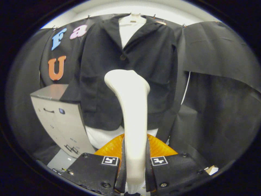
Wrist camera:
* **extra depth of the surface at (170,71) over the surface at (147,44):** 1.6 inches
* **the surface at (183,111) distance from lens:** 31.8 inches
* **camera range to the surface at (75,131):** 16.0 inches
* **proximity winner the surface at (159,119) vs the surface at (93,44):** The surface at (93,44)
